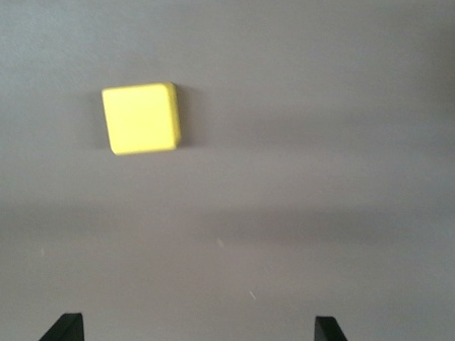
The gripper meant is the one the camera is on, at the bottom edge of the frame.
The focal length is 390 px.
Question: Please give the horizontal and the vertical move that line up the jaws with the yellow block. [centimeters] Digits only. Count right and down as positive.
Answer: -5.3, -9.5

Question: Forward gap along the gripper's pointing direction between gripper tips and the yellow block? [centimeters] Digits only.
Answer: 13.9

